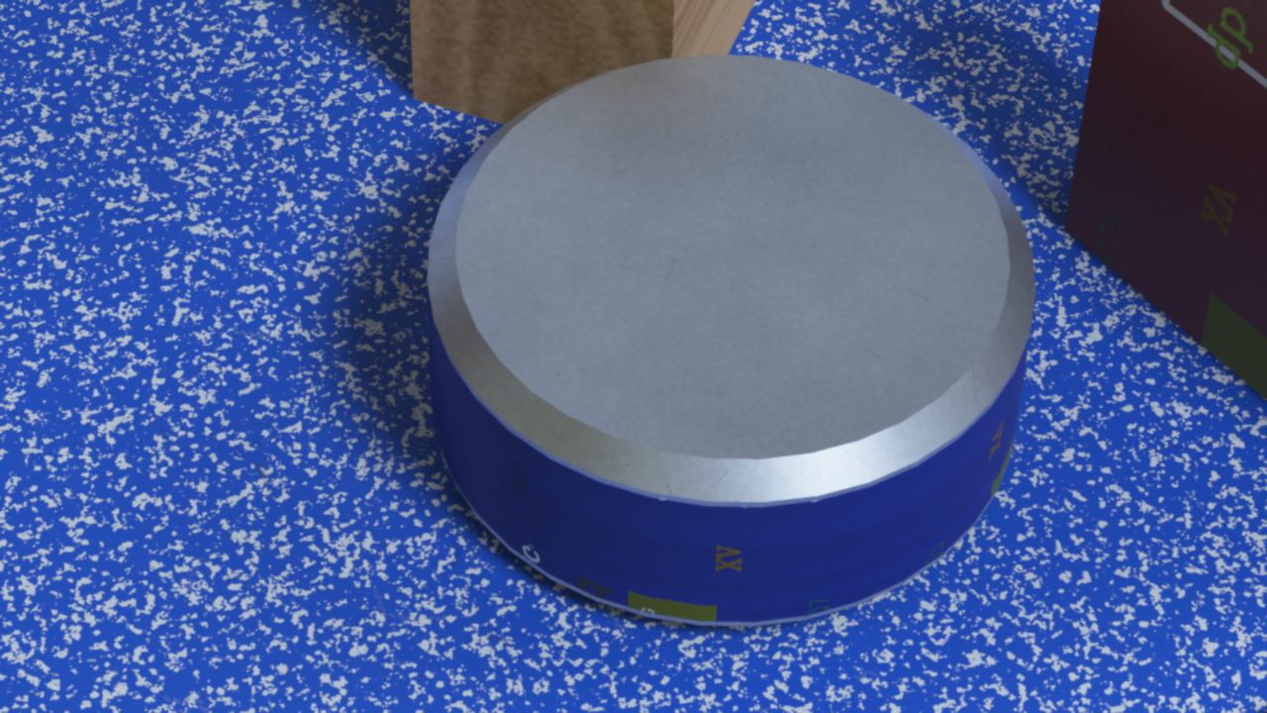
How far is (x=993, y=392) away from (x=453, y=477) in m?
0.078

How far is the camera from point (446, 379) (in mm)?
486

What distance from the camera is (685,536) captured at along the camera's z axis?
47.1 cm

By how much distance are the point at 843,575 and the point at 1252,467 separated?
6.9 centimetres

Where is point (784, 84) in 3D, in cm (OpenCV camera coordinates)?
(2.2, -3.9, 51.1)

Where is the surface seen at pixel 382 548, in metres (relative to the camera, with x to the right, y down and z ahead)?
(-0.035, 0.027, 0.498)

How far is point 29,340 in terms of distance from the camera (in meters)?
0.522

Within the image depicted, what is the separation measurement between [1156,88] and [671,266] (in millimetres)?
76

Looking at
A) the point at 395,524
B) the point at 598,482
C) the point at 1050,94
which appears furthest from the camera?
the point at 1050,94

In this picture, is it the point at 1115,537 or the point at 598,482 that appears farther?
the point at 1115,537

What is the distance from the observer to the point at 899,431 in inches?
18.46

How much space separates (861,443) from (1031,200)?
92 millimetres

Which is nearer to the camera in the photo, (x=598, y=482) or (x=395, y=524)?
(x=598, y=482)

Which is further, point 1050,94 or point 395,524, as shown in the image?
point 1050,94

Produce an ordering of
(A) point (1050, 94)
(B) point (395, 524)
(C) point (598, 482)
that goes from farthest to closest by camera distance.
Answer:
(A) point (1050, 94) → (B) point (395, 524) → (C) point (598, 482)

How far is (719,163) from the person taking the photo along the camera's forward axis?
50.0cm

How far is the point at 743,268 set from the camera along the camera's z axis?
0.487 meters

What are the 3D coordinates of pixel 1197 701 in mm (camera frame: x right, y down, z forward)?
(77, 47, 483)

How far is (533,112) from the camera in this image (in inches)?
19.94

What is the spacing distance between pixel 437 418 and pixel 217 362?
1.56 inches

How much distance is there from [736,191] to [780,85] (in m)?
0.023

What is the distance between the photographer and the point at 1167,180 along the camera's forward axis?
0.512m

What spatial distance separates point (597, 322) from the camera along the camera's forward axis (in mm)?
480
